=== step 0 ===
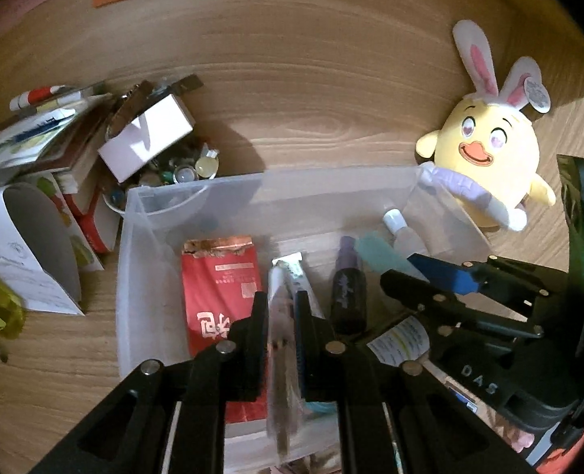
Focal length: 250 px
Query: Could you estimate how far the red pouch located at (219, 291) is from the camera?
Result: ~0.161 m
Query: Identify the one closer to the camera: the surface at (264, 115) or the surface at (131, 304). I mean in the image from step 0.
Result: The surface at (131, 304)
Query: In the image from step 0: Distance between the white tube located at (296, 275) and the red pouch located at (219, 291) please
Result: ~0.058 m
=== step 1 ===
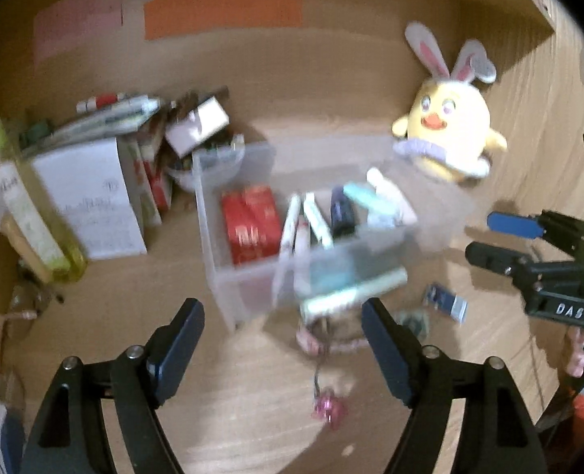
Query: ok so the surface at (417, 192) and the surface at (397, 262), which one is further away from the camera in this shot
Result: The surface at (417, 192)
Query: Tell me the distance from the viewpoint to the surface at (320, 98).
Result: ~0.344 m
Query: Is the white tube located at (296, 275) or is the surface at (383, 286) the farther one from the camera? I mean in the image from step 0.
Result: The white tube located at (296, 275)
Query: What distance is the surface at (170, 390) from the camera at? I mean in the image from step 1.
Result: ~0.064 m
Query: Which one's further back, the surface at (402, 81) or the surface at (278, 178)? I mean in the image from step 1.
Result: The surface at (402, 81)
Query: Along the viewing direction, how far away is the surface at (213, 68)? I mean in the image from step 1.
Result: ~0.263 m
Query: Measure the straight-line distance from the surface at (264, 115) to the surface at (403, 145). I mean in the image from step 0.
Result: ~0.211 m
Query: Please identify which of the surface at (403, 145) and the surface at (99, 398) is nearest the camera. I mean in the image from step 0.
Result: The surface at (99, 398)
